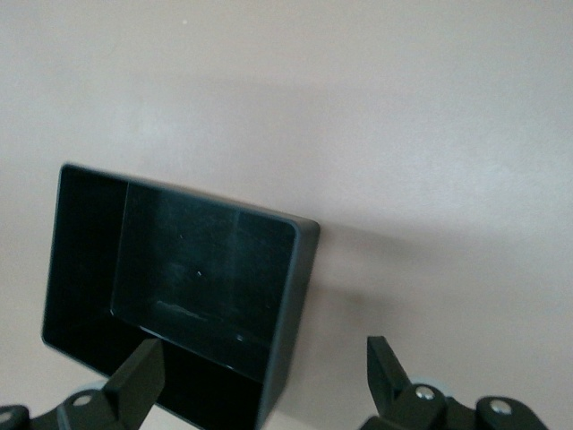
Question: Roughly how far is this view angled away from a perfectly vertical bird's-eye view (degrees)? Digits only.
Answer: 23

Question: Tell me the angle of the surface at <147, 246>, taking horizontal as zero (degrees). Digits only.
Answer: 1

